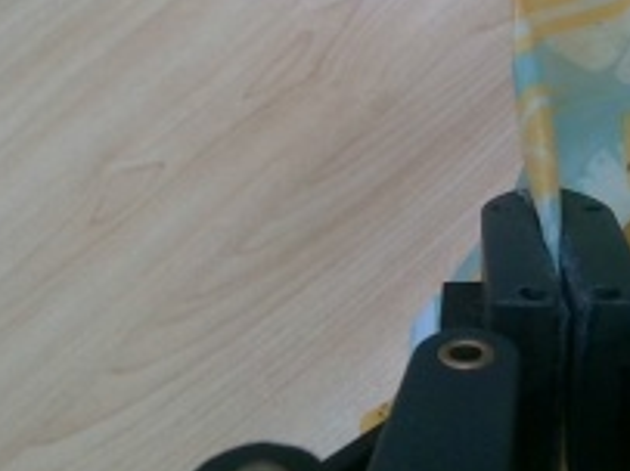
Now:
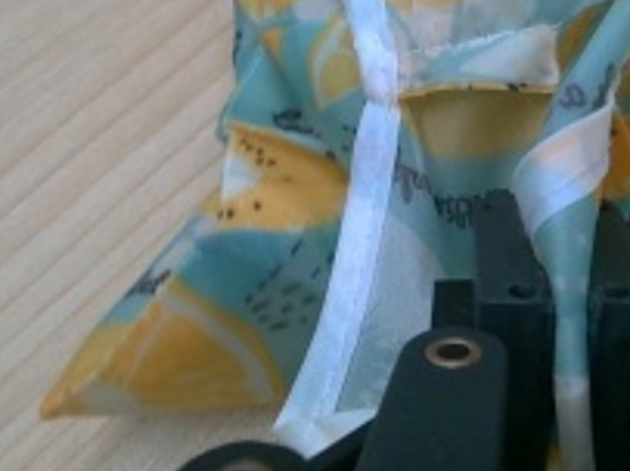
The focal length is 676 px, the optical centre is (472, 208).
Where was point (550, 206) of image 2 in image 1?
moved
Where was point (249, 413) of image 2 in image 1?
out of view
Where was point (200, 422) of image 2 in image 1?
out of view
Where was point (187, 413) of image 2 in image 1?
out of view
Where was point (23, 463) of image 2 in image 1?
out of view
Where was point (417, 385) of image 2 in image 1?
on the gripper
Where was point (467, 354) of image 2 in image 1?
on the gripper
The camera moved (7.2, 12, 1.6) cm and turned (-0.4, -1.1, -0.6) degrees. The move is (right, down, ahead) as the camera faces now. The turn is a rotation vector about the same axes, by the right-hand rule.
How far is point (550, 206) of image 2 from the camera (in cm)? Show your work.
In image 1: it moved, so can't triangulate
Depth by eye ≈ 9.0 cm
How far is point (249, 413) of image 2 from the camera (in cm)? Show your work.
In image 1: out of view, so can't triangulate
Depth by eye ≈ 11.2 cm
